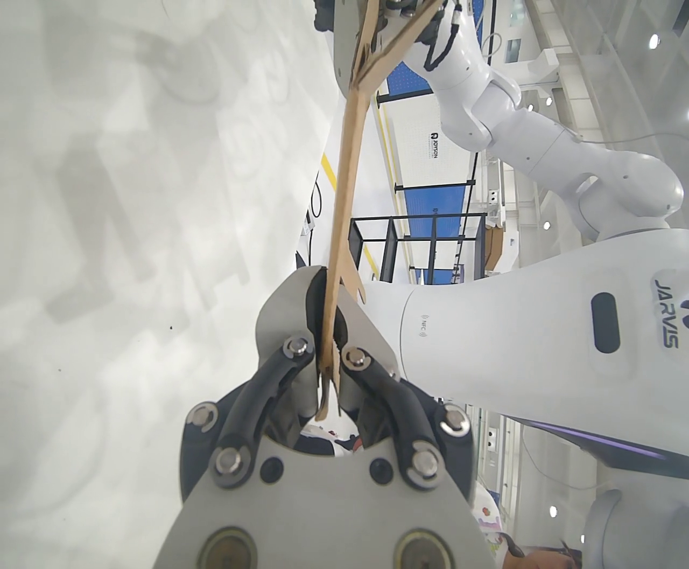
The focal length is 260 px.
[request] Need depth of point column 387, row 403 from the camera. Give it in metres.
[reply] 0.074 m
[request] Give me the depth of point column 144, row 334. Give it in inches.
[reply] 7.9 in
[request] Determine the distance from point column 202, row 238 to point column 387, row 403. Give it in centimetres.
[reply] 24.0 cm
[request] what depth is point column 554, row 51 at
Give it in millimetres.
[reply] 3698 mm
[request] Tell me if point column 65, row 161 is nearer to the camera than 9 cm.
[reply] No
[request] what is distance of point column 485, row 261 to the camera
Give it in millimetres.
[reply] 1770 mm
